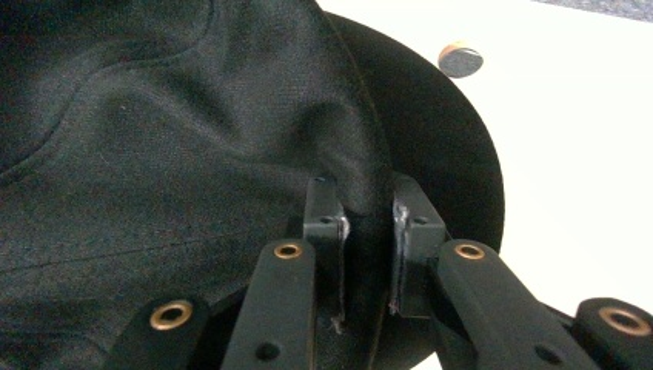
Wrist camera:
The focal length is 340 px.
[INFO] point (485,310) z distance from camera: 2.2 in
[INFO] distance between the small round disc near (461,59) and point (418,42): 2.2 in
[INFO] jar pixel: not in view
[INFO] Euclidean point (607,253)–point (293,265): 13.0 in
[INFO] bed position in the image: not in view
